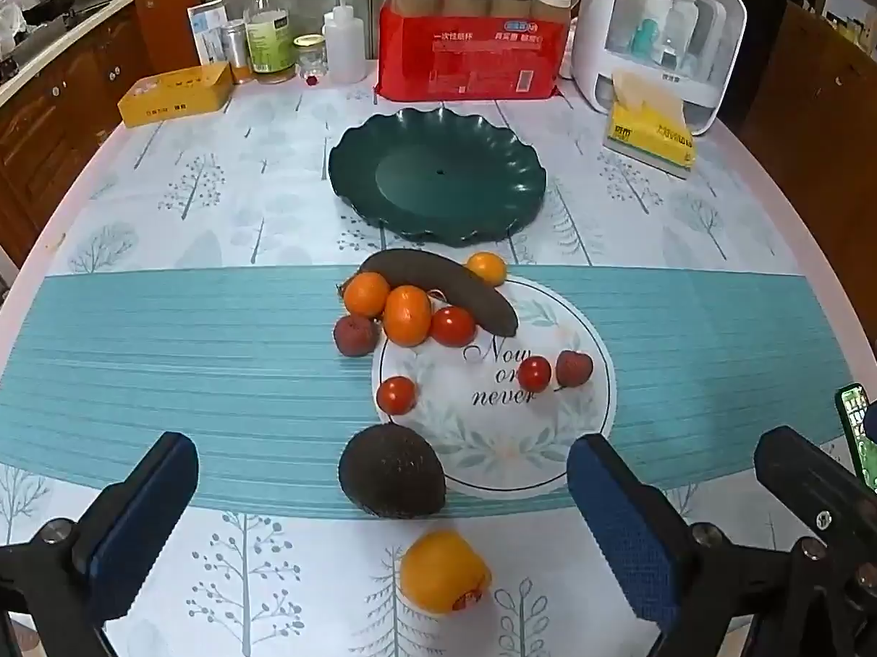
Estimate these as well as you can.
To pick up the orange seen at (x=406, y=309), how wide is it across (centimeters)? 3.7
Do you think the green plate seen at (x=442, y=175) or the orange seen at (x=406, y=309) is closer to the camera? orange
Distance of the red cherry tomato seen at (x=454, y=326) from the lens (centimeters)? 34.4
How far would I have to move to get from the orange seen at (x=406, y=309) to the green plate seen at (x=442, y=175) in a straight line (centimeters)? 21.8
